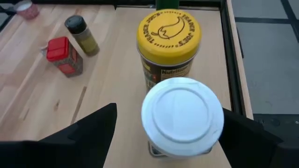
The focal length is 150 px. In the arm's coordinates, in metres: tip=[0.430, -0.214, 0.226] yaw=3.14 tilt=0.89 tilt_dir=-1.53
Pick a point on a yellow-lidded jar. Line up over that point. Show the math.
Yellow-lidded jar: pixel (167, 44)
Going straight down, the gripper lands at: (164, 110)
Error right in the picture ≈ 0.003 m
Error up in the picture ≈ 0.037 m
Picture right, in the arm's axes = (cos(yaw), sin(yaw)) = (cos(3.14), sin(3.14)) = (-1.000, 0.002)
Picture up, in the arm's axes = (-sin(yaw), cos(yaw)) = (-0.002, -1.000)
Move = error right × picture right + error up × picture up = 0.003 × (-1.000, 0.002) + 0.037 × (-0.002, -1.000) = (-0.003, -0.037) m
Goal = tip + move = (0.430, -0.214) + (-0.003, -0.037) = (0.427, -0.251) m
Length of the move = √((-0.003)² + (-0.037)²) = 0.037 m
Lined up to begin with (within 0.02 m)? 0.037 ≥ 0.02, so no
